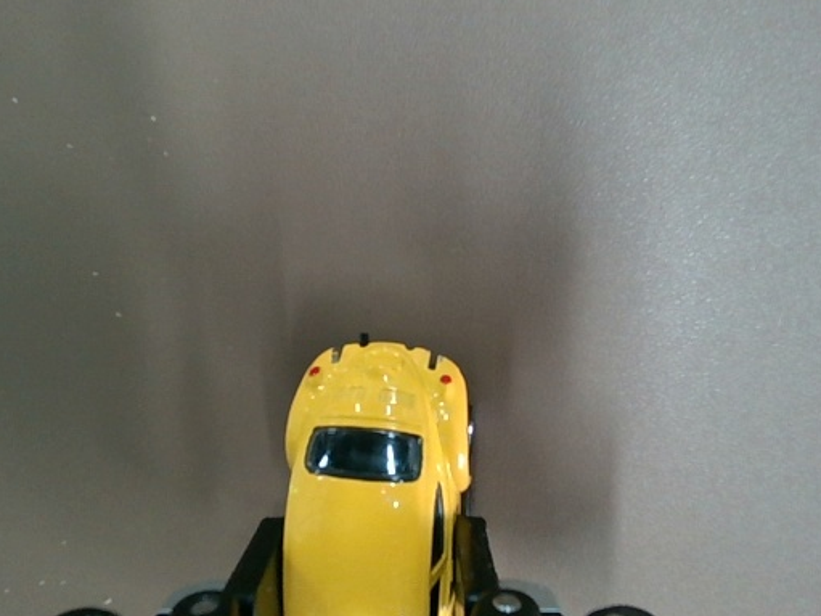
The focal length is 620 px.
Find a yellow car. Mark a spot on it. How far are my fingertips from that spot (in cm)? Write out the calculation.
Where the fingertips would meet: pixel (370, 551), depth ≈ 16.4 cm
Yellow car: pixel (378, 422), depth ≈ 13.6 cm
Ahead = object depth − fingertip depth = 13.6 − 16.4 = -2.8 cm
Right of the fingertips ≈ 0.3 cm
Down from the fingertips ≈ -3.9 cm
Total distance = √(ahead² + right² + down²) = √((-2.8)² + 0.3² + (-3.9)²) = 4.8 cm
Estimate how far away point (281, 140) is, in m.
0.16
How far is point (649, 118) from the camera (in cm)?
14.4
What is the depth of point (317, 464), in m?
0.14
